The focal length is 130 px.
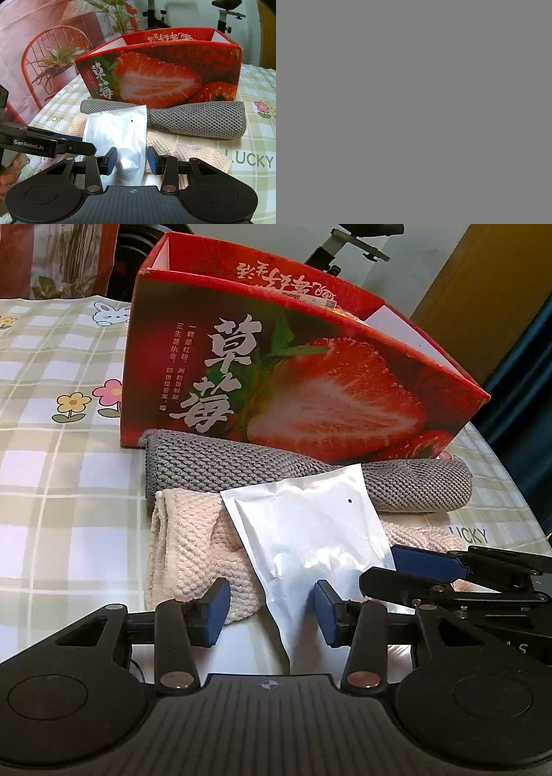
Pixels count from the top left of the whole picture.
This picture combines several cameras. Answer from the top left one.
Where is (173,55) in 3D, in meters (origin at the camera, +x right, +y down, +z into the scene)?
(0.058, -0.090, 0.155)

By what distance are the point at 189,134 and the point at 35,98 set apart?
2.140 ft

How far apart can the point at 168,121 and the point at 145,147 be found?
0.06 meters

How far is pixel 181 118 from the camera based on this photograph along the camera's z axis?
169 mm

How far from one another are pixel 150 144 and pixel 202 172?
83 mm

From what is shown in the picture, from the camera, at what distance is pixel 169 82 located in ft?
0.62

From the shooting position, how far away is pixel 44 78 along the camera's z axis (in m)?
0.50

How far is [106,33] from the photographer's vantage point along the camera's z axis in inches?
26.51

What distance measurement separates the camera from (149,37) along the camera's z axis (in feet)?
1.11

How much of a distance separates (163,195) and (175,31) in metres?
0.40

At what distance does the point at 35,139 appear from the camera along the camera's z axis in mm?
105

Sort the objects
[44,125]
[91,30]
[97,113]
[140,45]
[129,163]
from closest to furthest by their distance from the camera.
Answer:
[129,163] → [140,45] → [97,113] → [44,125] → [91,30]

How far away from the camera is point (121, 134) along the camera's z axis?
6.56 inches

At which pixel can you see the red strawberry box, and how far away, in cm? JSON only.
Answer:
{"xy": [164, 74], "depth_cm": 18.5}

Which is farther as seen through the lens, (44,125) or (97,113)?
(44,125)

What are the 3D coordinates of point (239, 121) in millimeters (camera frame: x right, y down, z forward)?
(136, 0, 122)

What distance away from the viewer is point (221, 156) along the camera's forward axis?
0.12 metres

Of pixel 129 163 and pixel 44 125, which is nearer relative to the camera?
pixel 129 163
